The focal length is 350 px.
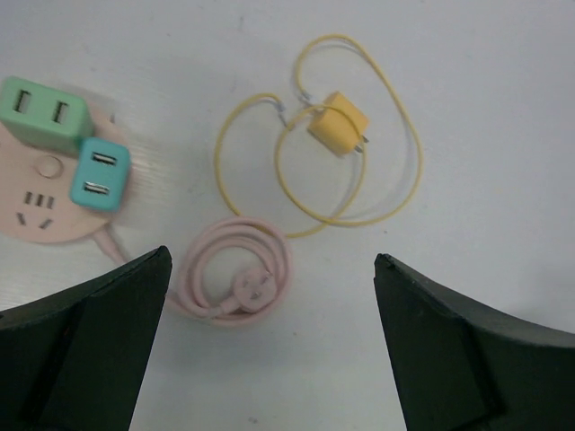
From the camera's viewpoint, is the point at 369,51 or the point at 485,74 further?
the point at 485,74

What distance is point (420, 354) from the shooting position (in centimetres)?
9.7

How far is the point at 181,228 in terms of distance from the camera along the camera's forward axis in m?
0.292

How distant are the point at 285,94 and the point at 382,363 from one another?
0.294 meters

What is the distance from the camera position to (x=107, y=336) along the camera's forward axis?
98mm

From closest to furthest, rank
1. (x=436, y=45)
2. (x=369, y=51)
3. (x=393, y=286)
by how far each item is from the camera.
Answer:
(x=393, y=286) < (x=369, y=51) < (x=436, y=45)

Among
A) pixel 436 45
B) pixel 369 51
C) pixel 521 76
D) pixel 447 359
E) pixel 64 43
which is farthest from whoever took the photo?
pixel 521 76

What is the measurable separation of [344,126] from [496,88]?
10.39 inches

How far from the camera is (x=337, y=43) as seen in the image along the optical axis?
13.93 inches

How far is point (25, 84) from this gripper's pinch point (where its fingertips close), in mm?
166

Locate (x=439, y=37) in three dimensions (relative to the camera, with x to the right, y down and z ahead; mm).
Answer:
(181, -213, 410)

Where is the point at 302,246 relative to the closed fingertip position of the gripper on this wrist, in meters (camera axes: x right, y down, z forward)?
(0.021, 0.010, 0.188)

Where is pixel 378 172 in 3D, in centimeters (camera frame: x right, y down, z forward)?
(9.8, -4.8, 37.4)

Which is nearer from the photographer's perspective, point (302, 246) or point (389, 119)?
point (302, 246)

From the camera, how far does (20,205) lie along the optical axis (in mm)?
224

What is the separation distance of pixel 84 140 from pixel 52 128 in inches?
0.64

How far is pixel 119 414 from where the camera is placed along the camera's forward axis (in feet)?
0.349

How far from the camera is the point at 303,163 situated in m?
0.338

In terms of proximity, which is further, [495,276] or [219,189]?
[495,276]

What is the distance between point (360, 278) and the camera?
364 mm

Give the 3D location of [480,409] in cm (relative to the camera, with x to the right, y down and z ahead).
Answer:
(3.8, 3.8, 6.8)

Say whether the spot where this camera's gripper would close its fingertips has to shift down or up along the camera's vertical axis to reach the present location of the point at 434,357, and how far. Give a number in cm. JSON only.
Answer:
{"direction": "down", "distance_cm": 1.8}

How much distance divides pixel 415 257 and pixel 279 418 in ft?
0.720

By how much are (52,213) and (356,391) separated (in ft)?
1.048

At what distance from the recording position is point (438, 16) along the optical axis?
41.0 centimetres

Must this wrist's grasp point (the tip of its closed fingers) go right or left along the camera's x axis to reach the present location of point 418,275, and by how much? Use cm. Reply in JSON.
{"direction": "right", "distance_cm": 4.8}

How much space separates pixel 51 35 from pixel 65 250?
0.520 ft
